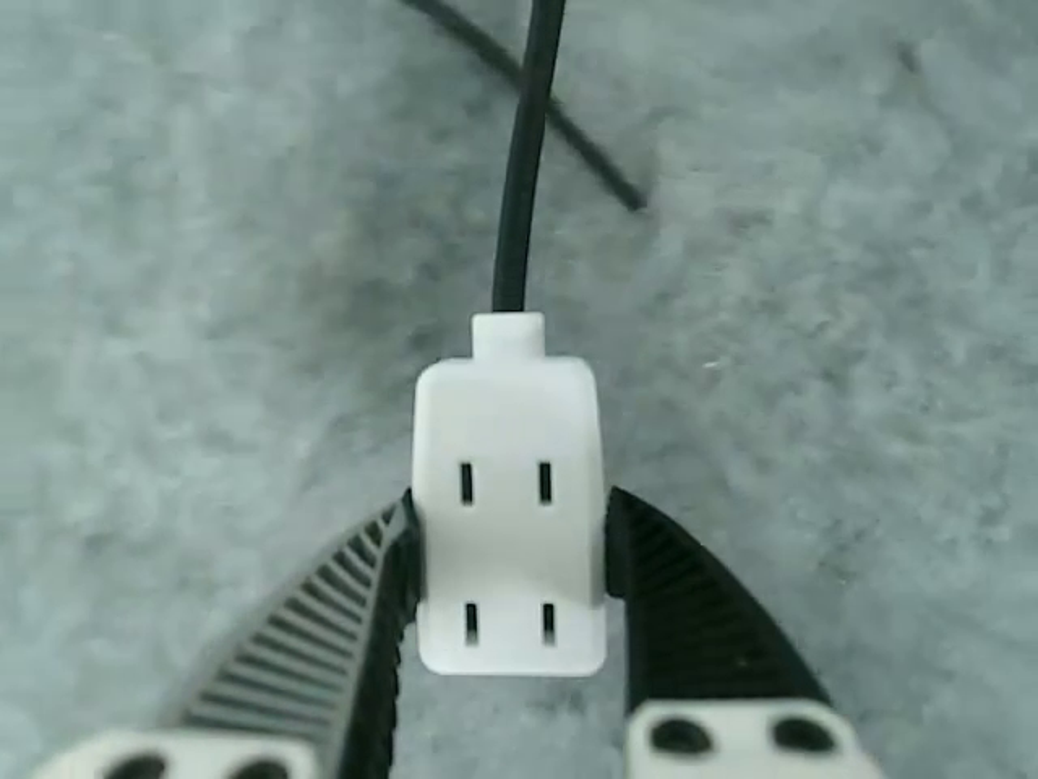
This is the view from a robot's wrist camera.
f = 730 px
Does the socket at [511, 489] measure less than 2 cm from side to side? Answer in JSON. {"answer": false}
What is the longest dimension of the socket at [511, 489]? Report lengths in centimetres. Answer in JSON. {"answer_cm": 5.9}
